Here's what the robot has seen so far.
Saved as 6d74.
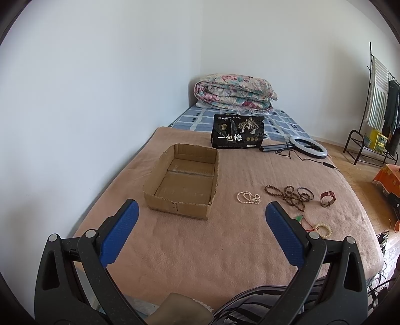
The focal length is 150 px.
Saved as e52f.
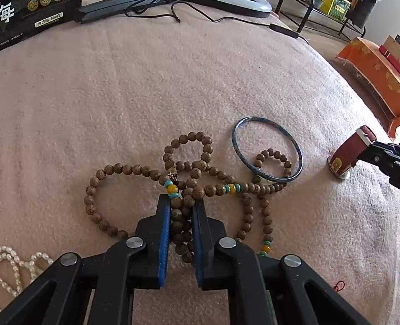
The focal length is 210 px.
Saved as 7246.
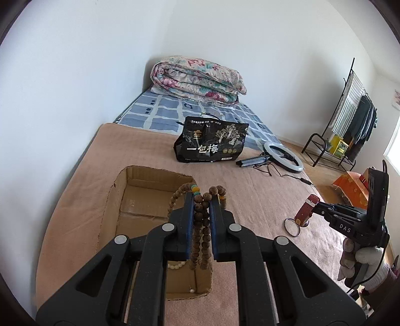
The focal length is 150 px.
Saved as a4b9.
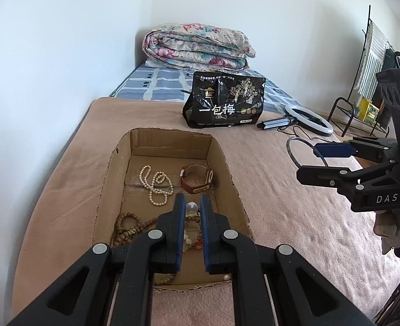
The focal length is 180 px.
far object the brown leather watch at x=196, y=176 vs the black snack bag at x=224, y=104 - the black snack bag
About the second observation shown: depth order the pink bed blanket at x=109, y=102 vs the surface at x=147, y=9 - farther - the surface at x=147, y=9
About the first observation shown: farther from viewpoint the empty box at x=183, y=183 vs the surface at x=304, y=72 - the surface at x=304, y=72
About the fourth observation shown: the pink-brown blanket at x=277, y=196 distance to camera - 33 cm
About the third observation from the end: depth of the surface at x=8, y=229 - 9 cm
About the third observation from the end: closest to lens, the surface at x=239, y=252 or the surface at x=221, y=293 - the surface at x=239, y=252
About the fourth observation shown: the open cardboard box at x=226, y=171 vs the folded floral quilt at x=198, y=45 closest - the open cardboard box
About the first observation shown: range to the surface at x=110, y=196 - 39 cm
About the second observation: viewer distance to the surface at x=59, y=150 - 13 cm
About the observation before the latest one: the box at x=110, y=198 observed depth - 24 cm
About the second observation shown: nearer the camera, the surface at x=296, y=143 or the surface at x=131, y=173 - the surface at x=131, y=173
